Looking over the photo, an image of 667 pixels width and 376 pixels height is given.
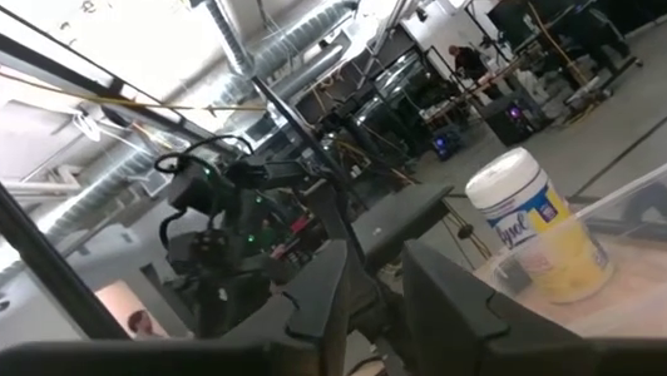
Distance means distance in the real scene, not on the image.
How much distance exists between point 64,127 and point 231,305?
4.17 meters

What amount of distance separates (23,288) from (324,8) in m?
4.73

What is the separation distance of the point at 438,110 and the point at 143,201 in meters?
4.09

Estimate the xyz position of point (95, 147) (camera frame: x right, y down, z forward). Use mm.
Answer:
(-2612, -449, 4473)

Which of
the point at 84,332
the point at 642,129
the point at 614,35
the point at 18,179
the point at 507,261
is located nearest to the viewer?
the point at 507,261

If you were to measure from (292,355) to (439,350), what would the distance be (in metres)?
0.05

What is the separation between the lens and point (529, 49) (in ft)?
15.05

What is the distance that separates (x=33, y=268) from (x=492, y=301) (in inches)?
29.93

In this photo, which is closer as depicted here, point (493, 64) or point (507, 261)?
point (507, 261)

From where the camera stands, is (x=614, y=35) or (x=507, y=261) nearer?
(x=507, y=261)

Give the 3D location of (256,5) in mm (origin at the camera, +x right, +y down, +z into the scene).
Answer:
(-806, -1910, 4242)

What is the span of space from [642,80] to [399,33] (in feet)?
9.39

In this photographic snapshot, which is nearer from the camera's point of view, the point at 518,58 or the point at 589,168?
the point at 589,168

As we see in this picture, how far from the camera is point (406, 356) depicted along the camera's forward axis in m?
0.69

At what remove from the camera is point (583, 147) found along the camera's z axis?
3.39 meters

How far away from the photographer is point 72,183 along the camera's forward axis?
439.4cm

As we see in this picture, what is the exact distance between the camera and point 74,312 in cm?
63.8

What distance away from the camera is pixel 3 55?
164.6 centimetres

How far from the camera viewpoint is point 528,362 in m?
0.05

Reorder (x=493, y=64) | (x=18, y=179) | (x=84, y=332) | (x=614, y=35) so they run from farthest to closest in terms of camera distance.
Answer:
1. (x=493, y=64)
2. (x=614, y=35)
3. (x=18, y=179)
4. (x=84, y=332)

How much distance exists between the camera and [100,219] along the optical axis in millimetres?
5154

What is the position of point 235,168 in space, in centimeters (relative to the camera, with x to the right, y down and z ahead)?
(-13.4, -2.7, 55.5)

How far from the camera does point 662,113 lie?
2872mm
